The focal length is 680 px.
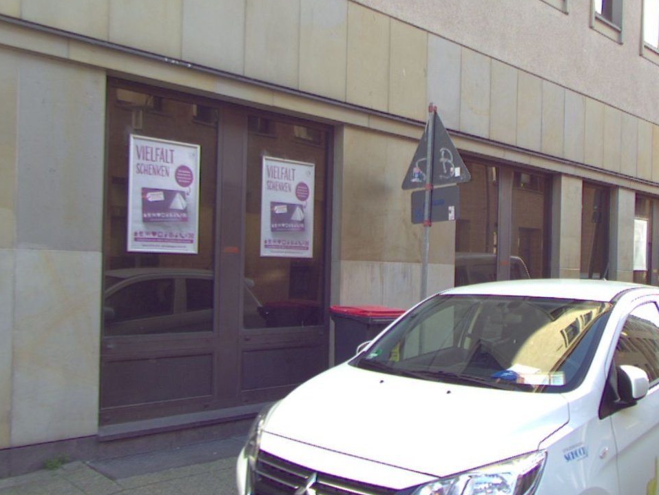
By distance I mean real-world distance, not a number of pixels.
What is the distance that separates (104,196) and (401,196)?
323 cm

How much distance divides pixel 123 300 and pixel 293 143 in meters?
2.11

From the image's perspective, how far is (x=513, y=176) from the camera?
888 centimetres

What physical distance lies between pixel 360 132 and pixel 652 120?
6.99 metres

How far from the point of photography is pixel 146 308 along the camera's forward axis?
5.66m

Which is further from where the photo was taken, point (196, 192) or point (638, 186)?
point (638, 186)

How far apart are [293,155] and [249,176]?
587 millimetres

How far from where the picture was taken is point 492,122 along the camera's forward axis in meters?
8.32

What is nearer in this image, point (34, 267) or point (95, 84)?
point (34, 267)

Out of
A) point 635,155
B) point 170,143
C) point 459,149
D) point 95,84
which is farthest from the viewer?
point 635,155

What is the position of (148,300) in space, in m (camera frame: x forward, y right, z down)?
(5.78, -1.53, 0.43)

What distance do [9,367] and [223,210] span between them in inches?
82.1

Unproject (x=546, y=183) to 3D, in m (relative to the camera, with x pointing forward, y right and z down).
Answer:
(9.64, 3.05, -0.86)

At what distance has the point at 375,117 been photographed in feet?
22.6

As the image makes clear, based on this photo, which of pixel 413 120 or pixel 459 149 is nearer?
pixel 459 149

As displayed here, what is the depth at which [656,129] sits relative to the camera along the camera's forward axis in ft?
38.2

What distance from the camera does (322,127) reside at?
6.61 m

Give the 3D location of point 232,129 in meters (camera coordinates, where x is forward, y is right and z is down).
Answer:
(5.89, -0.84, -0.97)

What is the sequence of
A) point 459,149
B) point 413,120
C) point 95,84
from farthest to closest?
point 413,120 → point 459,149 → point 95,84

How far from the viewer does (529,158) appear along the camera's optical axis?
8.86m

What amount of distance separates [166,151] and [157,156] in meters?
0.08

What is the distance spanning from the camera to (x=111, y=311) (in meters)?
5.31

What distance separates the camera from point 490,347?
4798 millimetres
